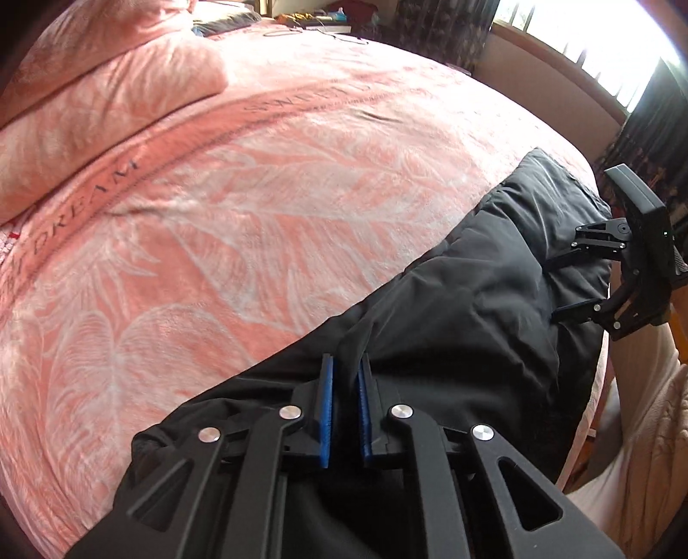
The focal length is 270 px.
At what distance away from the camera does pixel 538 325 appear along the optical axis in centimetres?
16.2

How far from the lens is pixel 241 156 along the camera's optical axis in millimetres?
261

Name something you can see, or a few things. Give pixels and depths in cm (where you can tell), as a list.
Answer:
- window (603, 52)
- pillow (99, 99)
- pink leaf-print blanket (258, 194): 23.4 cm

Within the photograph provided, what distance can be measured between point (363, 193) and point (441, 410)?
0.199 meters

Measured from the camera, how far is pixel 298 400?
3.21 inches

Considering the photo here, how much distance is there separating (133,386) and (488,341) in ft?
0.825

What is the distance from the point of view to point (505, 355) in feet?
0.458

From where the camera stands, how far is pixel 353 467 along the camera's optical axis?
0.100m

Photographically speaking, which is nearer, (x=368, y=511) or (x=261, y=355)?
(x=368, y=511)

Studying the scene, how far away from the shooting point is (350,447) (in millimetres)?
104

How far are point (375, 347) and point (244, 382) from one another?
79 millimetres

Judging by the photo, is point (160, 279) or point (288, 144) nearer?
point (160, 279)

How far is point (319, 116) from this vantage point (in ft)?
1.041

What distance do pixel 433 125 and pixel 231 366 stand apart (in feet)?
1.370

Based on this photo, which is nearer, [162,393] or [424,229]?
[162,393]

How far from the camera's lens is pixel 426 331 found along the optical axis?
0.468 feet

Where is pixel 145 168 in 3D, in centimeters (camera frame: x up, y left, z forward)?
(14.7, 25.4, 24.9)

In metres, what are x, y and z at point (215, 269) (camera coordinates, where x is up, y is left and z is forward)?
(0.009, 0.101, 0.193)
